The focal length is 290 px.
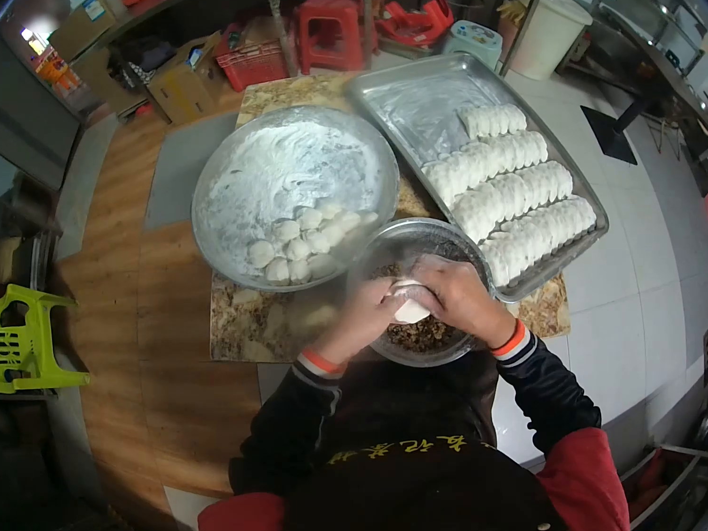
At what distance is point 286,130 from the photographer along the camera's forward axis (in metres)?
0.587

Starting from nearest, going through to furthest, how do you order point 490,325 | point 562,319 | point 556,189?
1. point 490,325
2. point 562,319
3. point 556,189

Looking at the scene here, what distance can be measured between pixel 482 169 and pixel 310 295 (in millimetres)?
414

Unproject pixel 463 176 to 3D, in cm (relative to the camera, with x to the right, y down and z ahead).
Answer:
(21.2, -17.5, 51.7)

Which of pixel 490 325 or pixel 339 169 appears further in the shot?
pixel 339 169

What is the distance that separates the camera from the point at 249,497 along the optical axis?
0.760 ft

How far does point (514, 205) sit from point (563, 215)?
126 millimetres

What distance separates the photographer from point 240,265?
0.505 metres

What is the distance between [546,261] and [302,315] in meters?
0.470

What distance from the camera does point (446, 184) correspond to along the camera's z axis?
0.507 meters

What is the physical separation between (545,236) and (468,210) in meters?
0.171

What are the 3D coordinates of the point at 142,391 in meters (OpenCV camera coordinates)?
(-0.904, 0.525, 0.900)

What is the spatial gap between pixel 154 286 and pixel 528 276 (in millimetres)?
1269

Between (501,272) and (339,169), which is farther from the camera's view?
(339,169)

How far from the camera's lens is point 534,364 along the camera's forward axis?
0.303 m

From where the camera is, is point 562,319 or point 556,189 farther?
point 556,189

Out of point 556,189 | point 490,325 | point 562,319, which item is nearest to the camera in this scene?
point 490,325

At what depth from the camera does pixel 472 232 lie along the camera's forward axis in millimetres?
476

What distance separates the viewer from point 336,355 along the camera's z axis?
322mm

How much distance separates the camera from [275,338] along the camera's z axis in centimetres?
46.8

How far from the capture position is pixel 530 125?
55.6cm

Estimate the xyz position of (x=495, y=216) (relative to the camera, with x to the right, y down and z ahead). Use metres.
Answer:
(0.263, -0.093, 0.489)

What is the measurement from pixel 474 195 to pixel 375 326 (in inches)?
13.24
